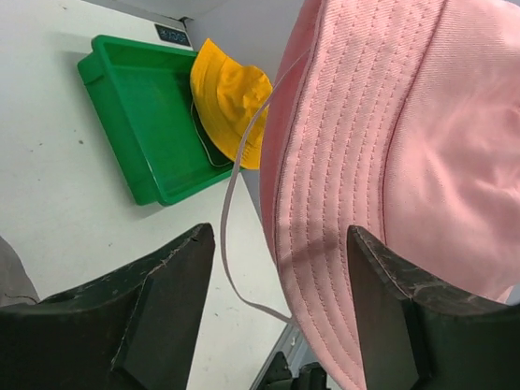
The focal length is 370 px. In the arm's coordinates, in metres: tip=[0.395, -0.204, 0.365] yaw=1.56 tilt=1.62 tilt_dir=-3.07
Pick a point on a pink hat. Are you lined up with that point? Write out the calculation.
Pink hat: pixel (433, 122)
Spot straight below the gripper: (279, 232)
Gap right in the image ≈ 0.015 m
Gap up in the image ≈ 0.046 m
Image right, in the arm's axes = (cos(yaw), sin(yaw)) = (cos(1.56), sin(1.56)) = (0.011, 1.000)
Image up, in the arm's axes = (-sin(yaw), cos(yaw)) = (-1.000, 0.011)
Move = gap right * image right + gap up * image up = 0.015 * (0.011, 1.000) + 0.046 * (-1.000, 0.011) = (-0.046, 0.016) m
Target = tip + move = (0.395, -0.204) + (-0.046, 0.016) = (0.349, -0.188) m
Length of the move = sqrt((-0.046)^2 + 0.016^2) = 0.049 m
Lined up (within 0.02 m)? 0.049 >= 0.02, so no
